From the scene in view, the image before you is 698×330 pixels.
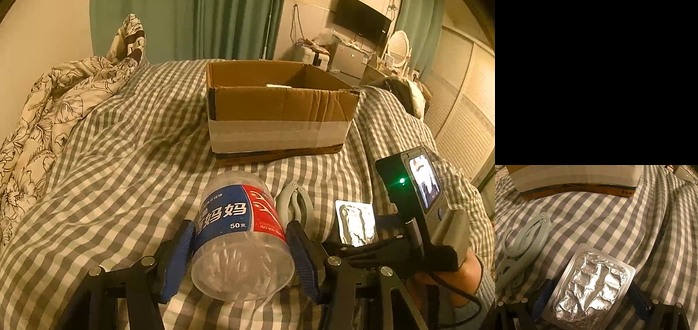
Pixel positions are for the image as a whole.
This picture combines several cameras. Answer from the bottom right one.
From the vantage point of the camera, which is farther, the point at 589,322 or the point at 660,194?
the point at 660,194

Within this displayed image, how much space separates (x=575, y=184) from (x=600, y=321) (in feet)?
0.564

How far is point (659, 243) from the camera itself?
11.2 centimetres

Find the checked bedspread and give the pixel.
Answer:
(676, 243)

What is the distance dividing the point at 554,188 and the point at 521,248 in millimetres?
102

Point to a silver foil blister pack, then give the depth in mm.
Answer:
[590,294], 85 mm

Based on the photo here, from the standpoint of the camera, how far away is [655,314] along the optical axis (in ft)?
0.163

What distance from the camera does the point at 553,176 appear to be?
98mm

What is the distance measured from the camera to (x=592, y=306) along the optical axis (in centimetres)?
8.2

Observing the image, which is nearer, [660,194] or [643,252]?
[643,252]

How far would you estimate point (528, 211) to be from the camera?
0.104m

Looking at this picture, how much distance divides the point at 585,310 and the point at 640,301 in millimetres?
54

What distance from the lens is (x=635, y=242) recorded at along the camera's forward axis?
0.113m

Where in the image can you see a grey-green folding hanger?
[524, 249]

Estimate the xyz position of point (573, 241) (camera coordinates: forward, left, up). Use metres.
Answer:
(0.100, 0.025, 0.007)

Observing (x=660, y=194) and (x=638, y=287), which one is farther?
(x=660, y=194)

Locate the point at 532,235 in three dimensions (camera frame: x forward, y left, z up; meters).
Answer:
(0.098, 0.078, 0.016)

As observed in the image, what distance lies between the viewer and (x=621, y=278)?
9.3 cm

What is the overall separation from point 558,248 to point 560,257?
1.0cm

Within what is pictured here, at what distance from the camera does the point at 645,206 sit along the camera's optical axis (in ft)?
0.478
